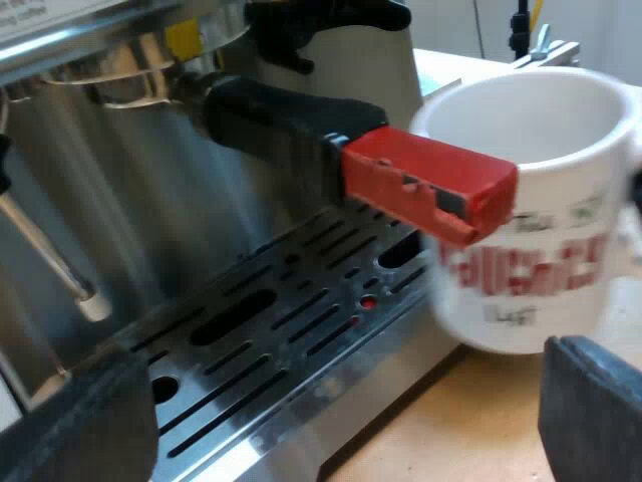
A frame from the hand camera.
From where the picture was taken, the spot at pixel (x=231, y=87) is about 8.4in away.
The depth at the steam wand @ (x=54, y=262) is 12.0in.
The camera sees the spot at pixel (x=95, y=264) at a depth of 12.7in.
The white mug @ (x=532, y=192) is at a depth of 8.6in.
As far as I can tell, the spot at pixel (x=108, y=197) is 12.4in from the camera.
Going straight from the white mug @ (x=532, y=192) to the steam wand @ (x=54, y=262) covers 8.9in.
